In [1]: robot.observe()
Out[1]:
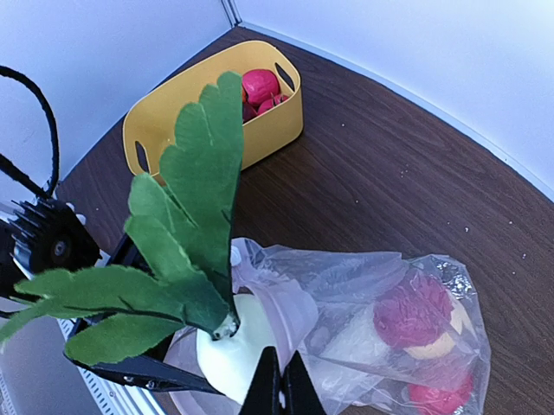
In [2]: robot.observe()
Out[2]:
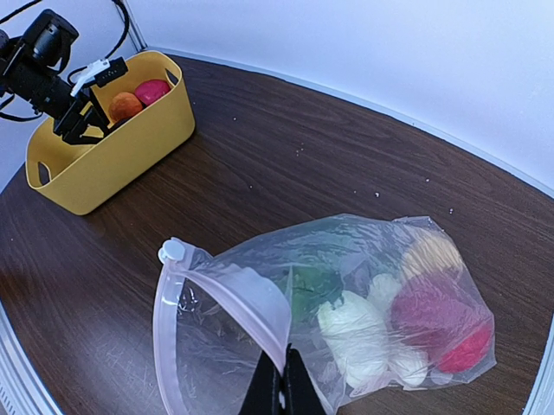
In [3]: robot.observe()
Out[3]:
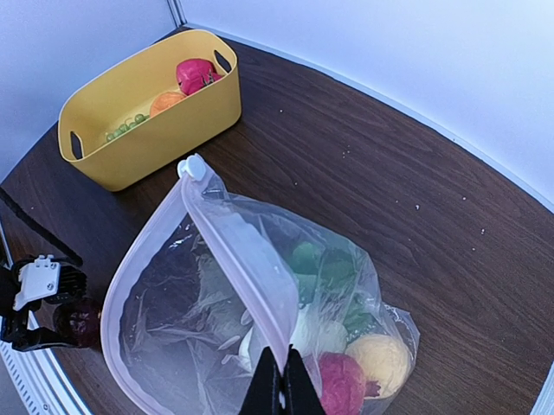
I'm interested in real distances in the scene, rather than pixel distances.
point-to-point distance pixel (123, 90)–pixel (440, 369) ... 68.8 centimetres
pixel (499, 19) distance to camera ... 26.1 centimetres
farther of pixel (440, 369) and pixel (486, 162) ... pixel (486, 162)
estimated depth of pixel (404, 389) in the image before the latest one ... 26.8 centimetres
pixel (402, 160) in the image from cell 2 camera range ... 42.3 centimetres
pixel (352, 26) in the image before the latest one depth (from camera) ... 40.1 centimetres
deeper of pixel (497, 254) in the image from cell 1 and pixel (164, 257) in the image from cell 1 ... pixel (497, 254) in the image from cell 1
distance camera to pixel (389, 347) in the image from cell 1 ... 29.9 centimetres
